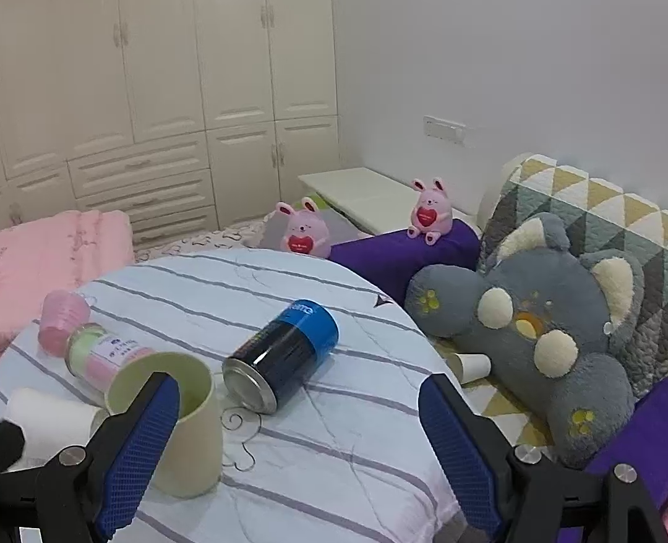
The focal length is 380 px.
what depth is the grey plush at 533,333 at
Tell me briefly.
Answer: Maybe 0.69 m.
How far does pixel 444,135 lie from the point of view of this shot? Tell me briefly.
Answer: It's 1.40 m away.
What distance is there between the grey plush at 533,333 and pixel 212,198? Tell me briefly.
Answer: Close to 1.84 m.
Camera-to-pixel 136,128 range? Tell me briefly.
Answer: It's about 1.72 m away.
